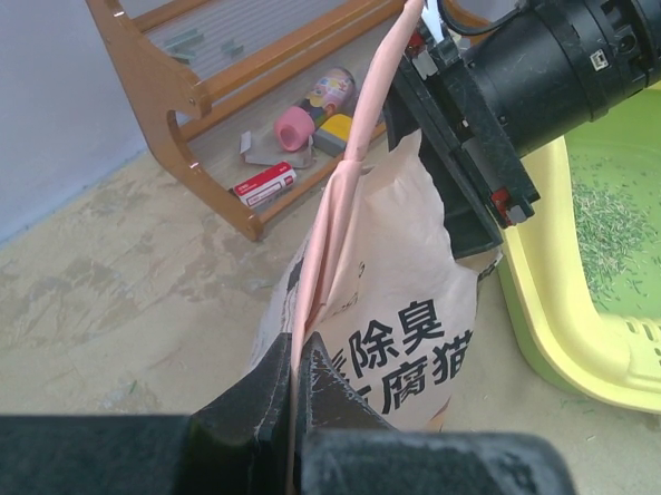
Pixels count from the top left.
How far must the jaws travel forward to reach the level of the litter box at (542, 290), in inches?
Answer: 5.2 inches
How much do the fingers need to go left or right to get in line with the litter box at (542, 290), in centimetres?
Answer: 17.8 centimetres to the right
